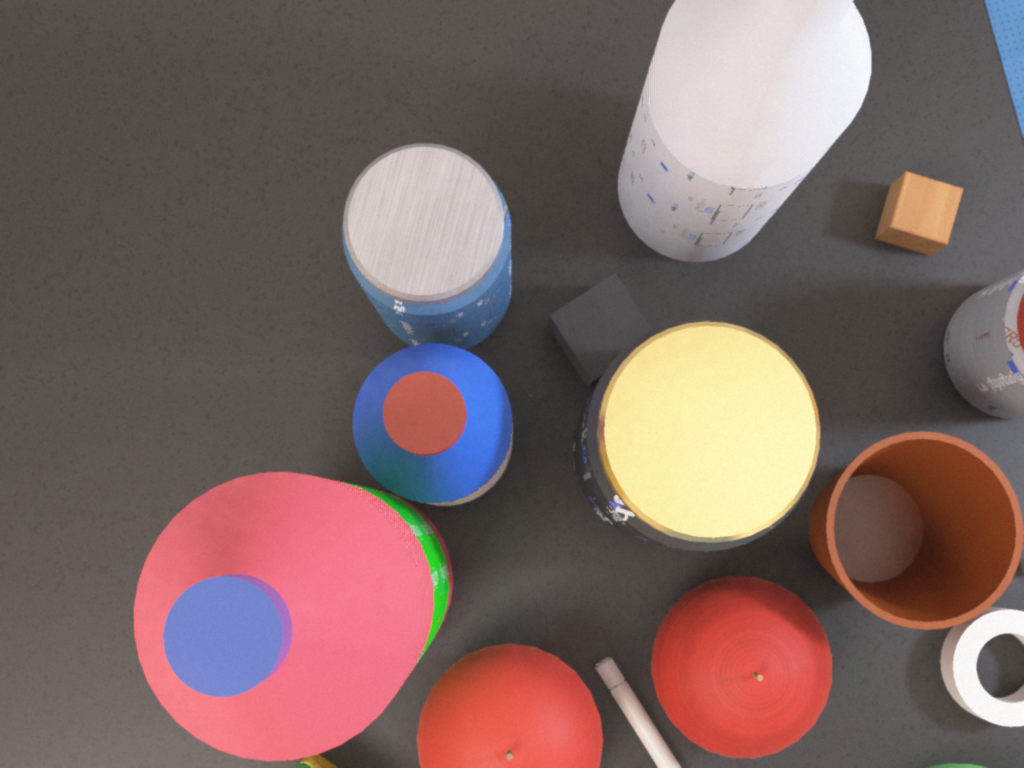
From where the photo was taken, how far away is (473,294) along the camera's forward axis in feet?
1.755

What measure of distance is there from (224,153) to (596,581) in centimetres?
27.6

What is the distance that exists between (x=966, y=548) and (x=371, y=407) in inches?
10.73

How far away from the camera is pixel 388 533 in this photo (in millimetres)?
422

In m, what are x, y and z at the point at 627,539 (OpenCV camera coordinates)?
(0.055, 0.074, 0.656)

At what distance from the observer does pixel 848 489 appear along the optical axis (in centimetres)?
65.4

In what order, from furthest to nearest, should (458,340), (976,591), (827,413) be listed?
(827,413) > (458,340) > (976,591)

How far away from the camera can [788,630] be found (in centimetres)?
58.5

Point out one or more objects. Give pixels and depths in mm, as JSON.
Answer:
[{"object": "block", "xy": [919, 213], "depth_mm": 643}, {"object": "jar", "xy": [697, 437], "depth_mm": 510}]

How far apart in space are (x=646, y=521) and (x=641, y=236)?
198mm

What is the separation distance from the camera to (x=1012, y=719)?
0.628m

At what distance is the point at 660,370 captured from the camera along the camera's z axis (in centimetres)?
51.2

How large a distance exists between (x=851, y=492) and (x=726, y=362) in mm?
173

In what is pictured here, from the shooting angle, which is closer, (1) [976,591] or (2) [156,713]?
(1) [976,591]

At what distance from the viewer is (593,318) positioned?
2.066ft

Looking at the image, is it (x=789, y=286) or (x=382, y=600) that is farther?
(x=789, y=286)

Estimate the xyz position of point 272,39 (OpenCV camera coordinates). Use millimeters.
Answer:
(-119, -171, 680)

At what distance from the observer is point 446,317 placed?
0.548 m
